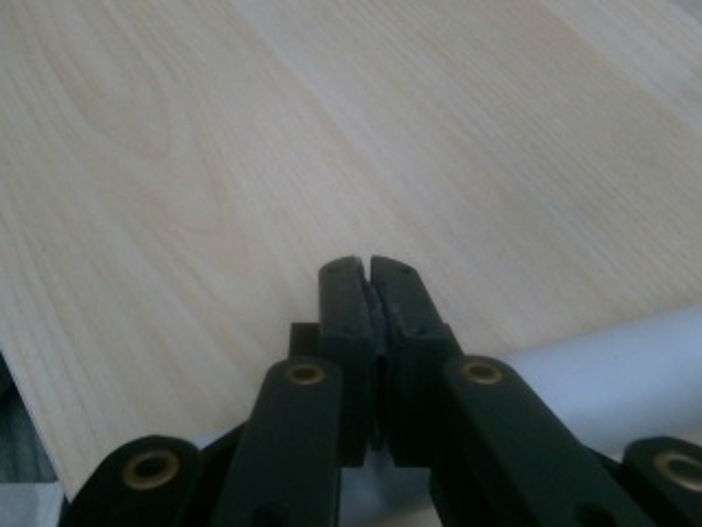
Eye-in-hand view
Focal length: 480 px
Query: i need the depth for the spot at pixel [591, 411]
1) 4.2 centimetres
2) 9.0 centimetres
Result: 2) 9.0 centimetres
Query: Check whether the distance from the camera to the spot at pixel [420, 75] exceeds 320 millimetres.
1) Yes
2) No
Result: 2) No
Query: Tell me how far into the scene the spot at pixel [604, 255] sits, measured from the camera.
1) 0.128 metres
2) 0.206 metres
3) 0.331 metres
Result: 1) 0.128 metres
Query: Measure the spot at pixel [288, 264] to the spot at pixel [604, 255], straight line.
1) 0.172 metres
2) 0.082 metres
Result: 2) 0.082 metres
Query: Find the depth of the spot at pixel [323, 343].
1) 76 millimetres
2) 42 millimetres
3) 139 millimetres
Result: 1) 76 millimetres
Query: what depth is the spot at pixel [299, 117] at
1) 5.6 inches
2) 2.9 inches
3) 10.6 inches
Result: 1) 5.6 inches
